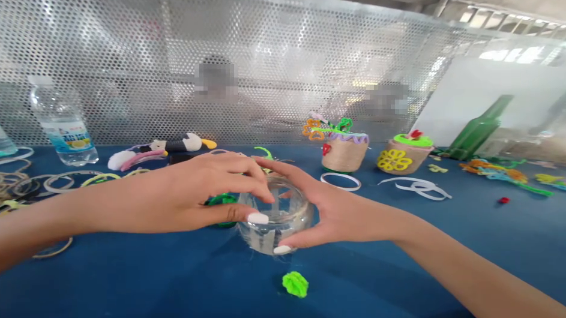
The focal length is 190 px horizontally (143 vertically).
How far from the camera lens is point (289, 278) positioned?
19.9 centimetres

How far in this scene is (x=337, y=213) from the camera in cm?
17.4

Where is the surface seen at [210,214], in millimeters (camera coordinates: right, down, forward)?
(-50, 51, 126)

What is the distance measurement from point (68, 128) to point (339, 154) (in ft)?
1.943

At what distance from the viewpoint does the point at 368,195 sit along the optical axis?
43.3 centimetres

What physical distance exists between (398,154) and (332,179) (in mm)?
186

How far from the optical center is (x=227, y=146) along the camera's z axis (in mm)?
604

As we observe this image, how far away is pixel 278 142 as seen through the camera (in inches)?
27.72

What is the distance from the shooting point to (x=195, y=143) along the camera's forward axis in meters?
0.538

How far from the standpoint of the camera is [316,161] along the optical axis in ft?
1.927

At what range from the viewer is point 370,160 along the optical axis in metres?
0.638

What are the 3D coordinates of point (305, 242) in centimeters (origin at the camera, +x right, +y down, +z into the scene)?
(2.0, 9.8, 17.3)

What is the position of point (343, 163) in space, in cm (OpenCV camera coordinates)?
(14.1, 1.6, 48.7)

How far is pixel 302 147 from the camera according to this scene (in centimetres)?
69.3

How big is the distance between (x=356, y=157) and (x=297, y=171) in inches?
13.22
